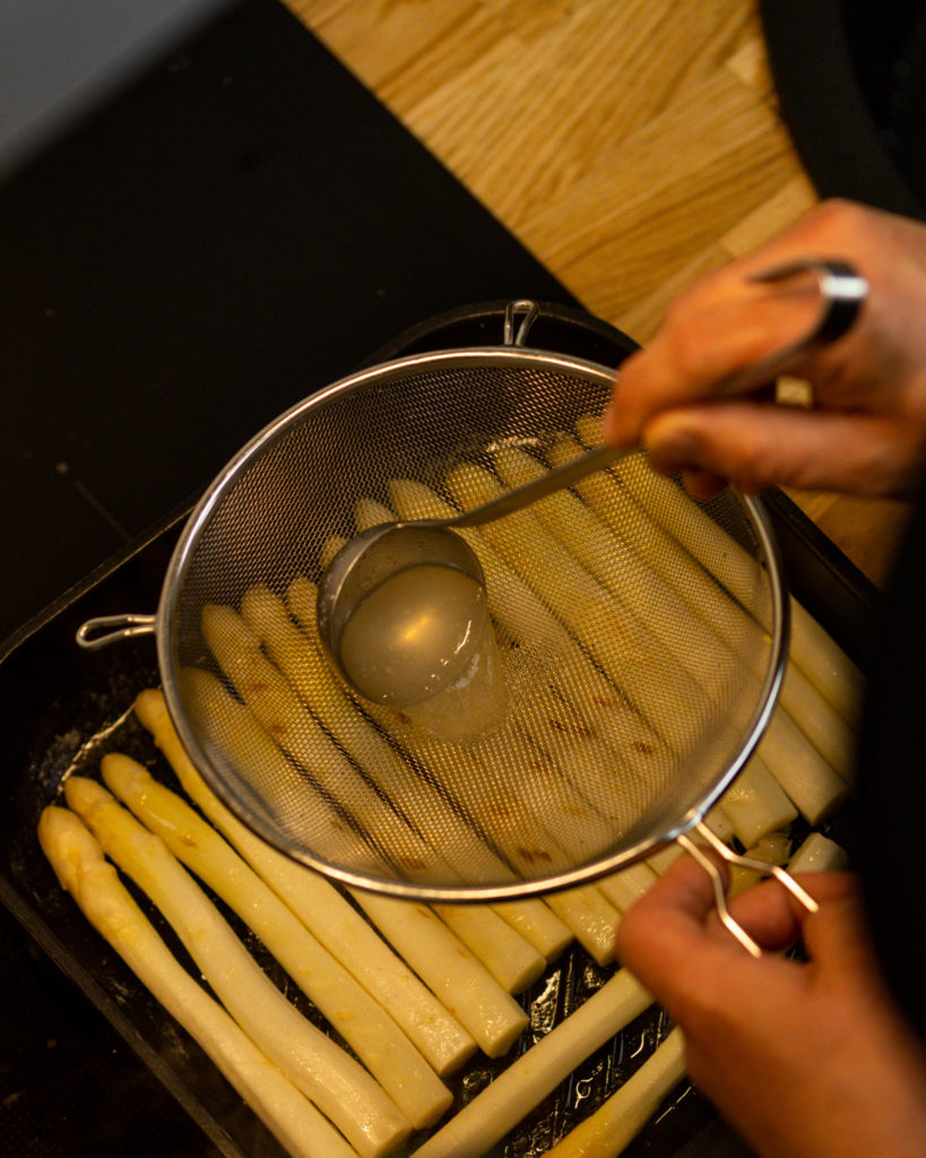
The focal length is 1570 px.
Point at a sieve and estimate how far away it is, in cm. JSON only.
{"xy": [552, 619], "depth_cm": 61.1}
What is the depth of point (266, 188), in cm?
71.5
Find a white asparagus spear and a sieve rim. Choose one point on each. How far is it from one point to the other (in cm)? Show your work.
White asparagus spear: pixel (499, 800), depth ≈ 58.3 cm
Sieve rim: pixel (415, 887), depth ≈ 50.4 cm
Difference in the image plane ≈ 3.4 cm
Depth difference = 58.3 - 50.4 = 7.9 cm
Distance = sqrt(difference in the image plane^2 + depth difference^2) = sqrt(3.4^2 + 7.9^2) = 8.6 cm
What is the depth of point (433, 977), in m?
0.578
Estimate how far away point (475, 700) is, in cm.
59.0
